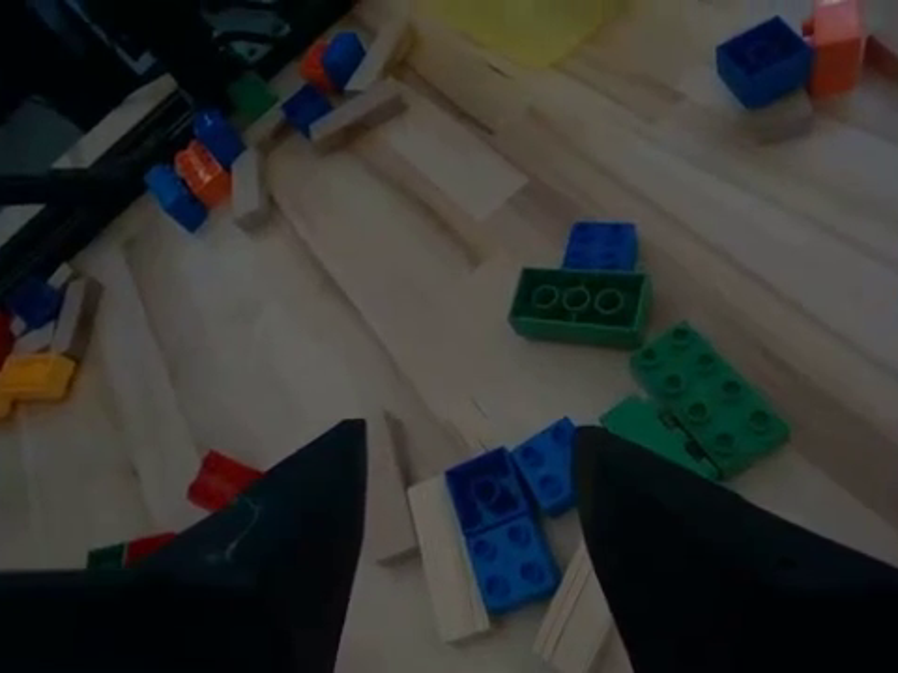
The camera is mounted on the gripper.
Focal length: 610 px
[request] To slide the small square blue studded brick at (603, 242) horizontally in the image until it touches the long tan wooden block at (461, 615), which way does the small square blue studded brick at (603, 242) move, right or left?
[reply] Left.
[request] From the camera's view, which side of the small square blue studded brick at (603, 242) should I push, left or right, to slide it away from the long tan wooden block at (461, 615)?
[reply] Left.
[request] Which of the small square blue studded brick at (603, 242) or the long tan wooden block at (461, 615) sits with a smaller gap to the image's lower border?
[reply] The long tan wooden block.
